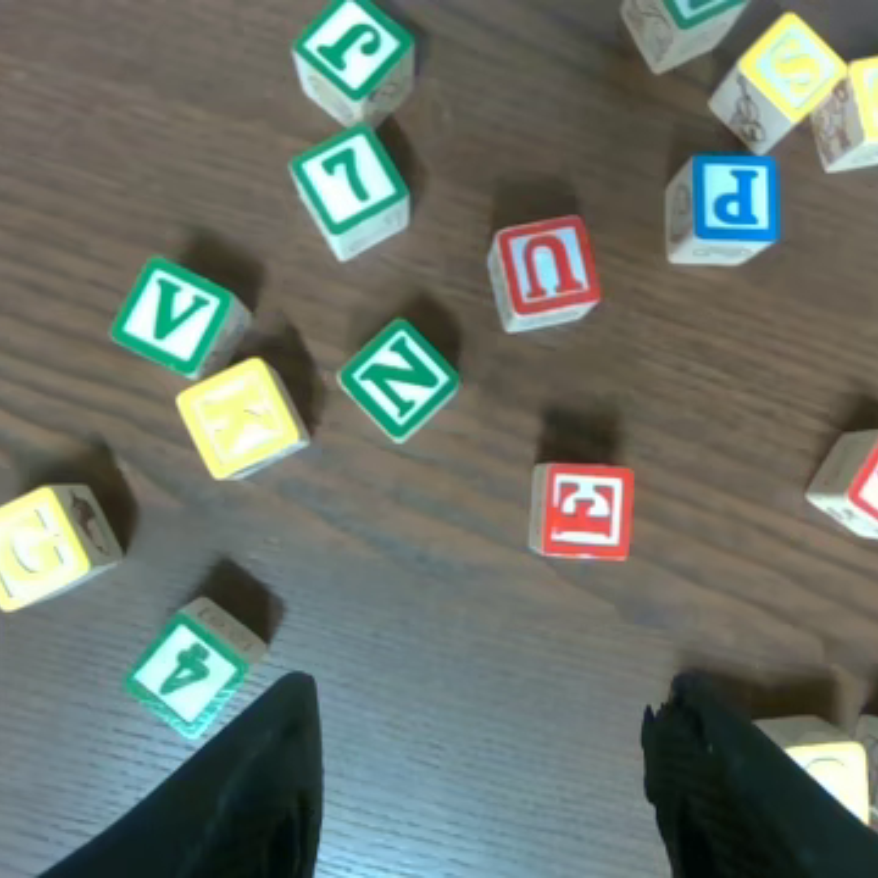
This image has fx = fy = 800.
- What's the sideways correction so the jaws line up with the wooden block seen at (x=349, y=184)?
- That's 43 mm left.
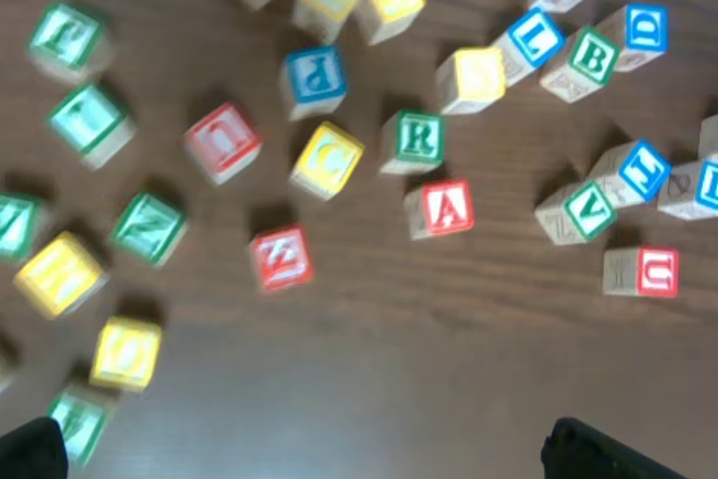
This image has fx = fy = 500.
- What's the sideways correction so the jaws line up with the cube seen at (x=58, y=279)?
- That's 128 mm left.
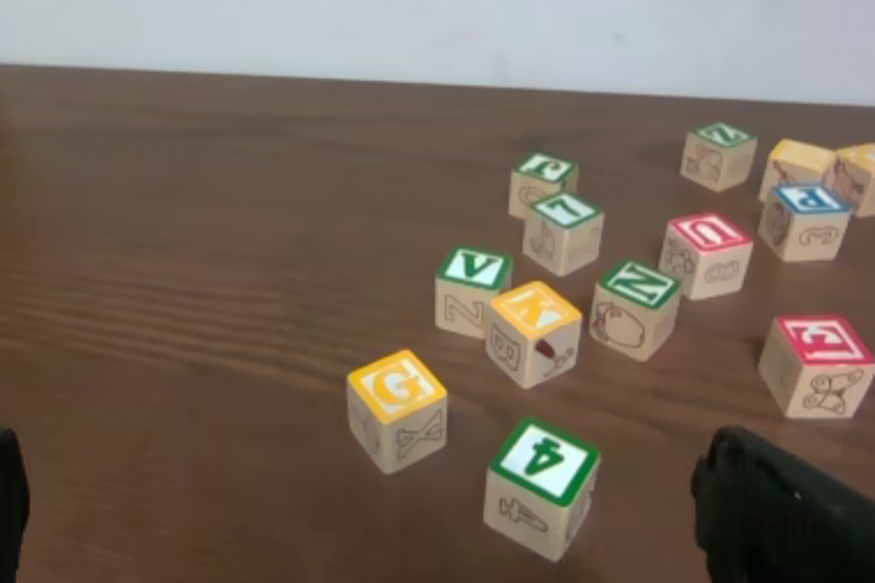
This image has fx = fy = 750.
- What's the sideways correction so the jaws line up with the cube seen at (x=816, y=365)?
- That's 180 mm right.
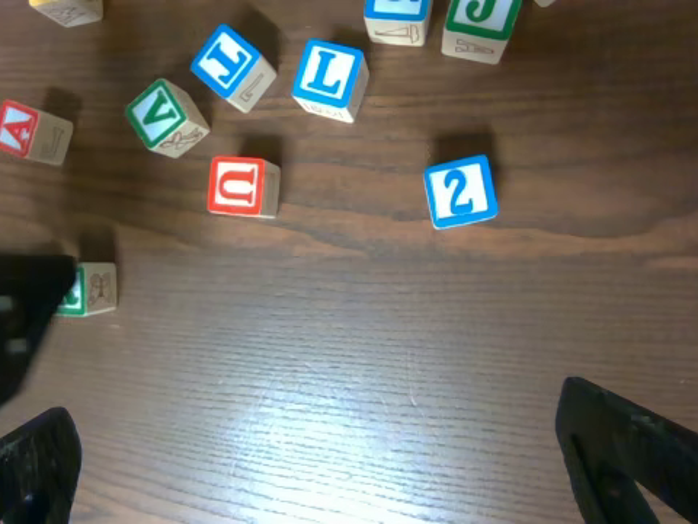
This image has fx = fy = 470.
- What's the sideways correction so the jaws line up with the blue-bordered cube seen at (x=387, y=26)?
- That's 42 mm right.
